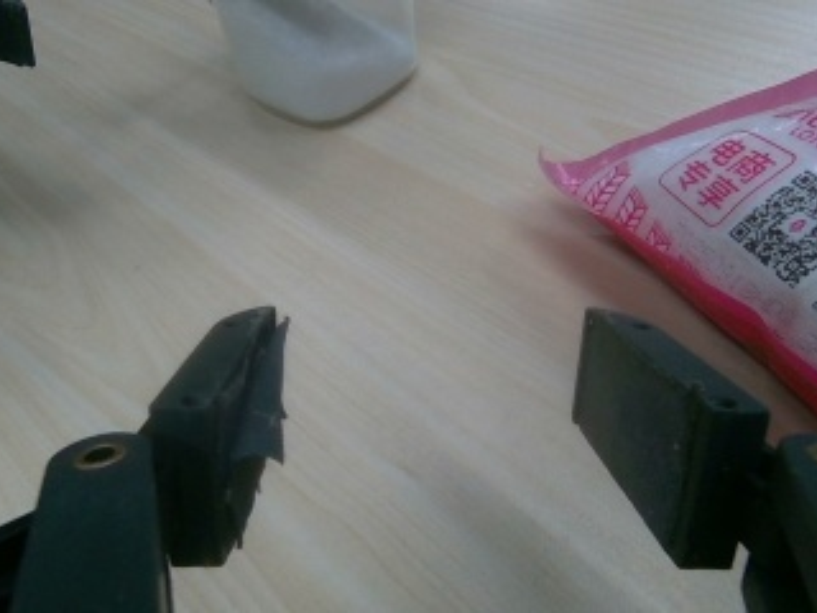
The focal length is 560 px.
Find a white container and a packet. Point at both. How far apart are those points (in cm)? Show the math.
White container: pixel (322, 52), depth ≈ 22.3 cm
Packet: pixel (759, 197), depth ≈ 13.3 cm
Difference across the image ≈ 13.7 cm
Depth difference = 22.3 - 13.3 = 9.0 cm
Total distance = √(difference across the image² + depth difference²) = √(13.7² + 9.0²) = 16.4 cm
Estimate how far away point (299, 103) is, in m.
0.237
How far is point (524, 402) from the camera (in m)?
0.154
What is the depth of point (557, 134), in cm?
22.3
